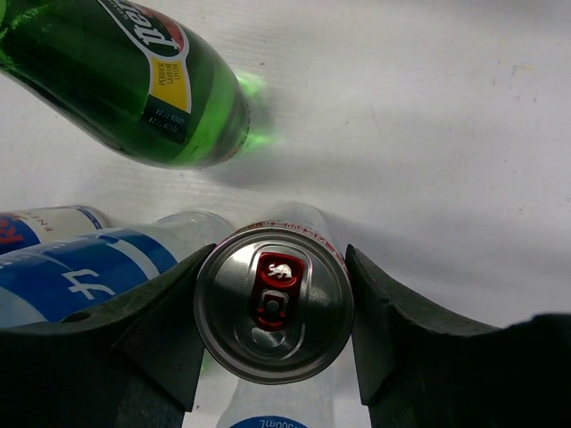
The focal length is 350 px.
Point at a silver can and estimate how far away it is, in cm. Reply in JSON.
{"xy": [274, 298], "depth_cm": 11.0}
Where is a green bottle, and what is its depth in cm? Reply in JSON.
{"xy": [129, 75], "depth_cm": 11.0}
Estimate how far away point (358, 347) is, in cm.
11.2
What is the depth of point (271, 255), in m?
0.110
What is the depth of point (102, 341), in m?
0.061
